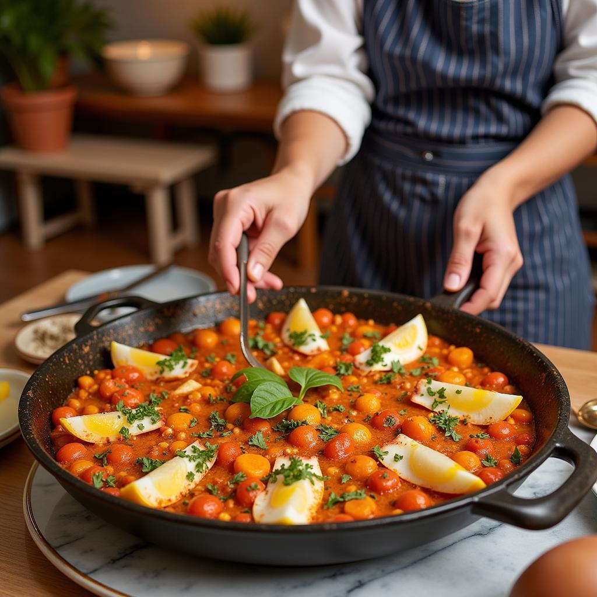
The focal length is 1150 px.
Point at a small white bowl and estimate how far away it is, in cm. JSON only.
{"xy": [146, 65], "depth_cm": 248.8}
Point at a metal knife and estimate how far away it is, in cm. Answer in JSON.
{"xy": [90, 299], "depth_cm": 124.4}
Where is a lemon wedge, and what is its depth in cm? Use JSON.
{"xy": [466, 401], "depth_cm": 98.9}
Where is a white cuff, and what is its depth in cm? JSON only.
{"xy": [328, 105], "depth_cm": 126.1}
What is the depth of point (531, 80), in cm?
126.6
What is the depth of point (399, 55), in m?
1.275
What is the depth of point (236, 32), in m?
2.544
